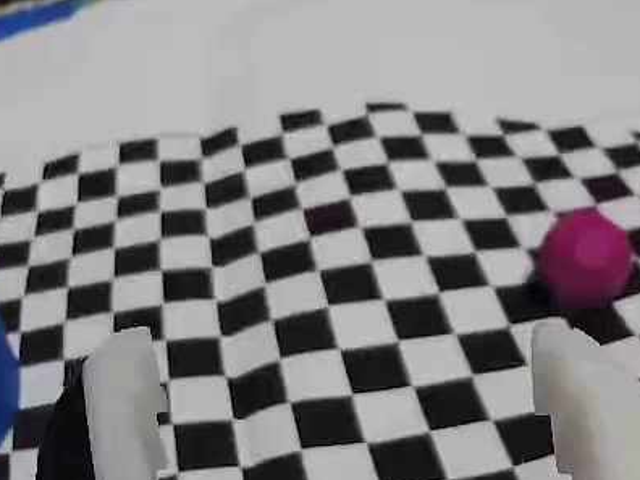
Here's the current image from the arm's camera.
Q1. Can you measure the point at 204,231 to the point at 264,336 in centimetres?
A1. 7.2

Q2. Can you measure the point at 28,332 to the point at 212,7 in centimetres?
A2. 29.0

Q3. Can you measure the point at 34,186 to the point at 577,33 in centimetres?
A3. 31.2

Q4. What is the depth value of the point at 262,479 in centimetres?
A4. 25.7

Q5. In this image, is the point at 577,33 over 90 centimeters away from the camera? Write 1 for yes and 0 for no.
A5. 0

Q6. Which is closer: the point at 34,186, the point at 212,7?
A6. point at 34,186

